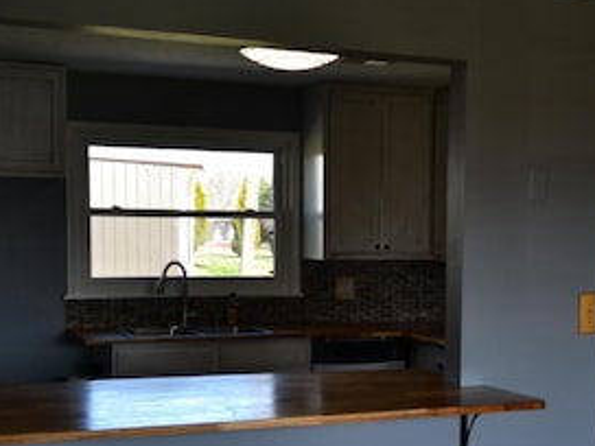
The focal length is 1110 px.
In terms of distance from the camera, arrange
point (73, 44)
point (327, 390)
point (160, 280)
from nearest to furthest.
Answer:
point (327, 390) → point (73, 44) → point (160, 280)

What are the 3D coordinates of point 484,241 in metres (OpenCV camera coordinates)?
(0.57, 0.06, 3.35)

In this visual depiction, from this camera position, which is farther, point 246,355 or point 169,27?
point 246,355

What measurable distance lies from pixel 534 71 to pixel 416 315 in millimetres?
3093

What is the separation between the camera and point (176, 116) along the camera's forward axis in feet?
19.5

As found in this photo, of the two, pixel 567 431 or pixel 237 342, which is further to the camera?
pixel 237 342

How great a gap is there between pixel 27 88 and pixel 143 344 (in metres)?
1.34

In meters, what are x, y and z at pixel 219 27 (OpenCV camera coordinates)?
(-0.20, -0.52, 3.06)

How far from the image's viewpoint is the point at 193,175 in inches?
238

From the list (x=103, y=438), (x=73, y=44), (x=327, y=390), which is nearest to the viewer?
(x=103, y=438)

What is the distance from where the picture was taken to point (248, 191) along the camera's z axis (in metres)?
6.13

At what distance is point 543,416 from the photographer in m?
3.41

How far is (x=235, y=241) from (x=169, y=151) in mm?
591

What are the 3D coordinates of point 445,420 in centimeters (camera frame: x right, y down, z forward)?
(44, 60, 328)

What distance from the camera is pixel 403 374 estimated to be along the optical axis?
11.8 feet

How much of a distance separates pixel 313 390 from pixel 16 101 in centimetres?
284

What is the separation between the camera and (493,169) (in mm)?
3355

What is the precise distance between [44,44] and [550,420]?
2.86m

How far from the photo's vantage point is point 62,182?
5756 millimetres

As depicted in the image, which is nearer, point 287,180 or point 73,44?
point 73,44

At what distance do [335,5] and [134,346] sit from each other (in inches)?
104

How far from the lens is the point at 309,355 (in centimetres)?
559

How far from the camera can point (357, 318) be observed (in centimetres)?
623
